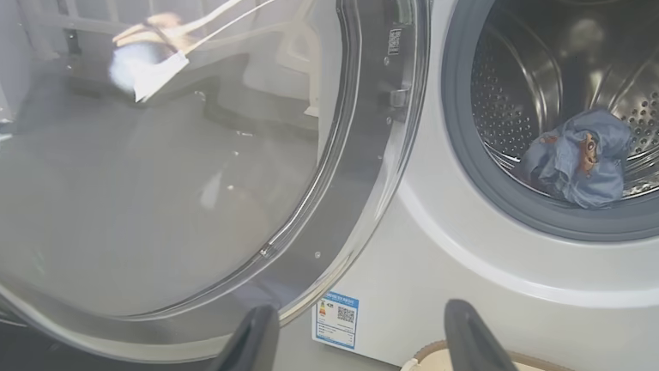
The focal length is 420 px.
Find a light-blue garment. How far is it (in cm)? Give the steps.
Pixel: (547, 169)
Endpoints: (561, 196), (595, 109)
Size in pixels = √((595 − 561)² + (196 − 109)²) = 93 px
Physical size ≈ 10.7 cm
Distance from the camera = focal length × physical size ÷ size in pixels = 420 × 10.7 ÷ 93 = 48.3 cm
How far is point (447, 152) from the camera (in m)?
0.444
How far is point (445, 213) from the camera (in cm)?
48.1
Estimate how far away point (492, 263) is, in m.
0.497
